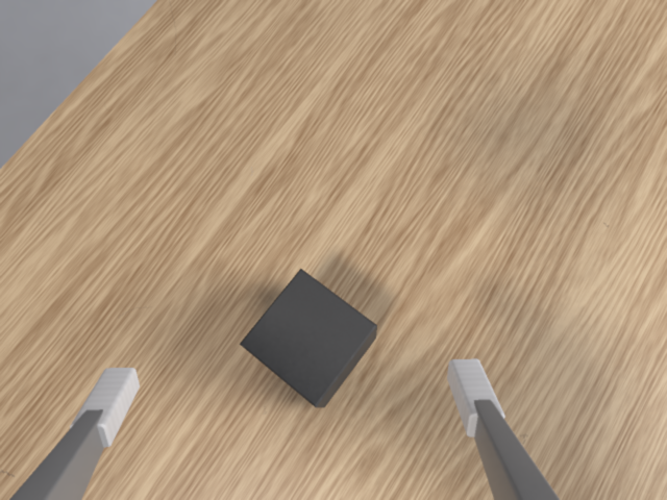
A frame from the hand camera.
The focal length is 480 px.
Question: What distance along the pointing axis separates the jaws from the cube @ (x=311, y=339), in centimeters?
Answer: 4.8 cm ahead.

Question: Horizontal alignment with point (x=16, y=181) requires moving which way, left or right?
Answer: The answer is left.

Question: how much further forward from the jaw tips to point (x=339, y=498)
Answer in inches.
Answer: 1.2 in.

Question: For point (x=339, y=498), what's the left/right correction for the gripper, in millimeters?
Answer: Around 15 mm to the right.

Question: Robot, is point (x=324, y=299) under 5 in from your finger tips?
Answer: Yes

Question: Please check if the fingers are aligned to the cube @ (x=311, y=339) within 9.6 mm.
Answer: No

